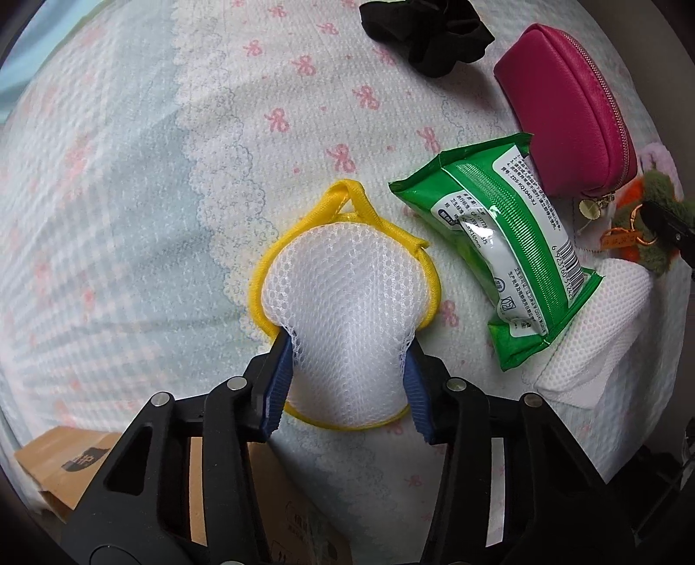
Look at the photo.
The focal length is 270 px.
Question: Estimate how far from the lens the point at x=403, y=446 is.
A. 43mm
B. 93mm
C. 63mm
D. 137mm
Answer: D.

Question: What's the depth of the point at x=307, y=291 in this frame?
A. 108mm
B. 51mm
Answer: A.

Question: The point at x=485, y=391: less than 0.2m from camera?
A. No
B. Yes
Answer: B.

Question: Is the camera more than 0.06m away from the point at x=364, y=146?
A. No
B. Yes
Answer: B.

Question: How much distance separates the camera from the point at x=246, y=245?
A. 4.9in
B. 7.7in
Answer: A.

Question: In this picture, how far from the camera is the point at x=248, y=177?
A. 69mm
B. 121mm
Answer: B.

